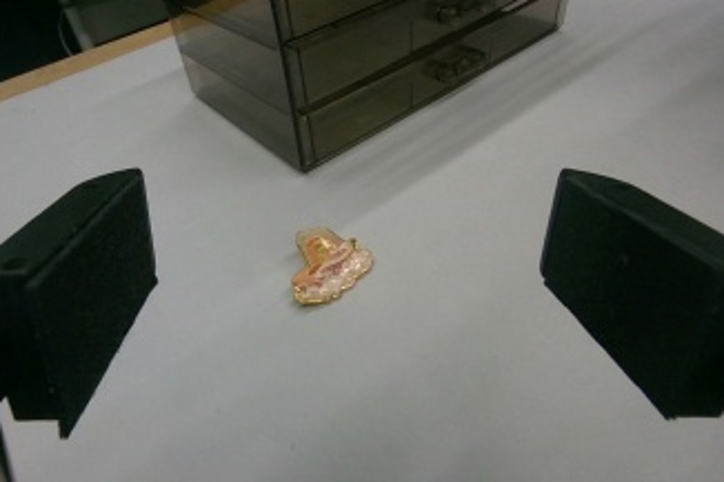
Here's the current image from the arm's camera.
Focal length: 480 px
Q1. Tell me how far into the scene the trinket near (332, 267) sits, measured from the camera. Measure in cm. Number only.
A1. 20.1

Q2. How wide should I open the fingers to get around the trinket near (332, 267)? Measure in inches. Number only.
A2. 1.0

